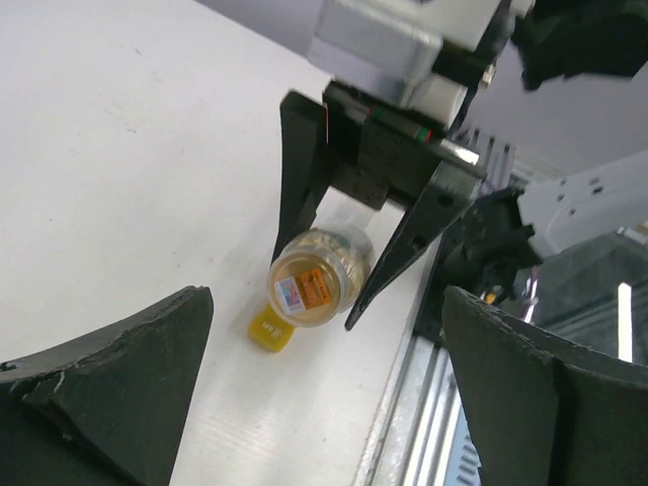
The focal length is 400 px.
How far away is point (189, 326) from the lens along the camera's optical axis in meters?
0.13

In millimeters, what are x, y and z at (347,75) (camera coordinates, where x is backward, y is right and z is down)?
(-137, 8, -59)

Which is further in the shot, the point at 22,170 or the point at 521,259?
the point at 22,170

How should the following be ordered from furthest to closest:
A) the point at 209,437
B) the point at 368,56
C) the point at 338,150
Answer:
the point at 209,437, the point at 338,150, the point at 368,56

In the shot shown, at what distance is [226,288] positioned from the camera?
43.4cm

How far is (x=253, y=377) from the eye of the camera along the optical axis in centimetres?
39.7

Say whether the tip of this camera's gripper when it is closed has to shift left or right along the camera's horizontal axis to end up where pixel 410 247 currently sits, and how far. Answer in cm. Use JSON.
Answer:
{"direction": "right", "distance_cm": 4.5}

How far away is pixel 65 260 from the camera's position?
40.4 centimetres

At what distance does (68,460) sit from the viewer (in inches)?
2.83

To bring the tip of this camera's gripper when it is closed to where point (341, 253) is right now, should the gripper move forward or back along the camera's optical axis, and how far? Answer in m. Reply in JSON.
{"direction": "forward", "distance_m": 0.064}

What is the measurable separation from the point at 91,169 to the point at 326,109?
1.270ft

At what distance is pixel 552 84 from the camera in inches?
22.95

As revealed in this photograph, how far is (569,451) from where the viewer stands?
0.07 m

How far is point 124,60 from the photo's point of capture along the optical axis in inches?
21.72

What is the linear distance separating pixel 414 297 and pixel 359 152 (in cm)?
31.5

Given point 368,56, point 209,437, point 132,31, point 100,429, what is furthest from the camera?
point 132,31

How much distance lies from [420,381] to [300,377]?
0.14m

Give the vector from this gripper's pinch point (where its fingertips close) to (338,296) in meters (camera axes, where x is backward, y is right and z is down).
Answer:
(-0.043, 0.007, 0.006)

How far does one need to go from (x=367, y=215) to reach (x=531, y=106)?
335mm

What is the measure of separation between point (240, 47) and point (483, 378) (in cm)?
65.2

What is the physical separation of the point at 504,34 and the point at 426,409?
0.39 metres

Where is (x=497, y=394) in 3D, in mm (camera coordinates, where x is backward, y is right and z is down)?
(-98, 43, 37)

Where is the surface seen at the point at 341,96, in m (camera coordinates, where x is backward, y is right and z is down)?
(-0.191, 0.008, -0.072)

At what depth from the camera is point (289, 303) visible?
197mm

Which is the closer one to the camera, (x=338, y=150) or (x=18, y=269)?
(x=338, y=150)

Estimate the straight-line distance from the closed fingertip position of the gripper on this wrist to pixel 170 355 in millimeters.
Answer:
59

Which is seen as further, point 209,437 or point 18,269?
point 18,269
